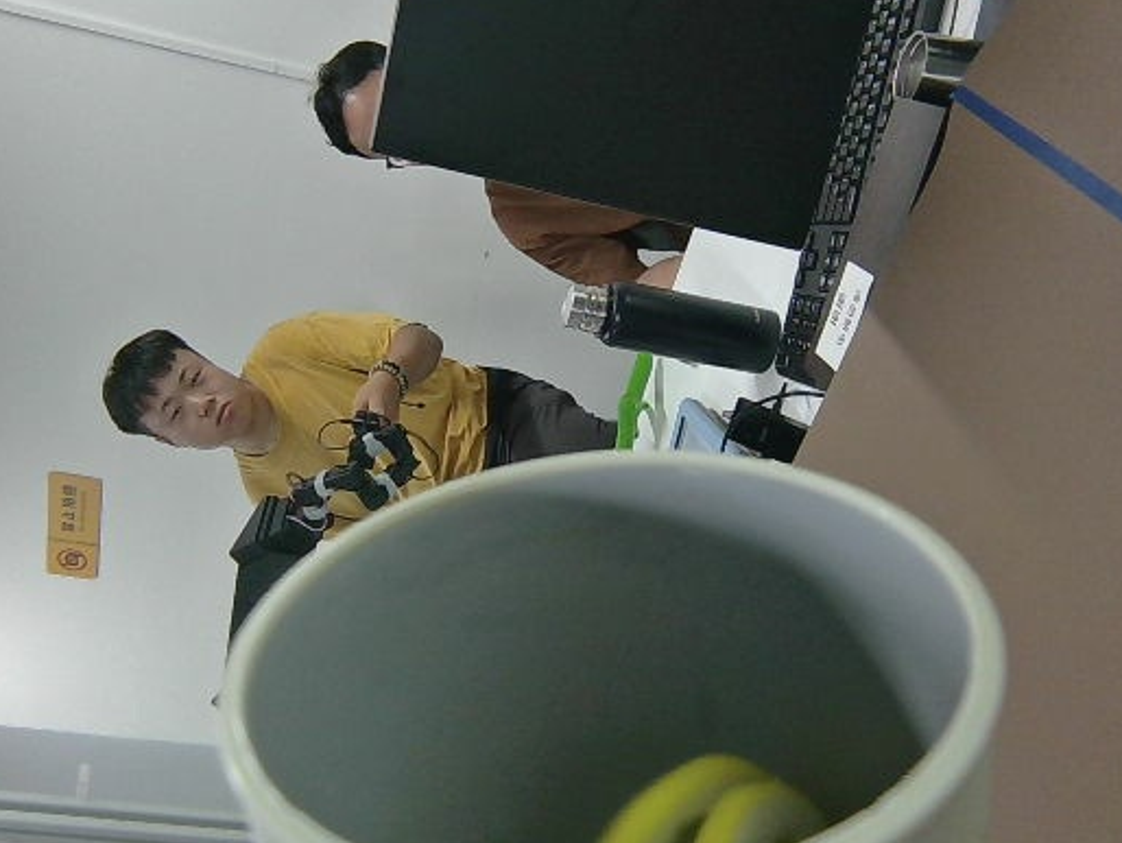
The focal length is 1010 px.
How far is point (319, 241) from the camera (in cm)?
264.3
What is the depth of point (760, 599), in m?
0.158
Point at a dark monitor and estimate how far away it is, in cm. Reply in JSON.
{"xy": [603, 44], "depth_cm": 66.2}
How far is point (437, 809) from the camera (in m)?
0.155
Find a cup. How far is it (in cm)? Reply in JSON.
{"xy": [463, 682], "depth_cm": 15.8}
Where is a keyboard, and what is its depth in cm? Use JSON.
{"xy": [909, 1], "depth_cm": 87.3}
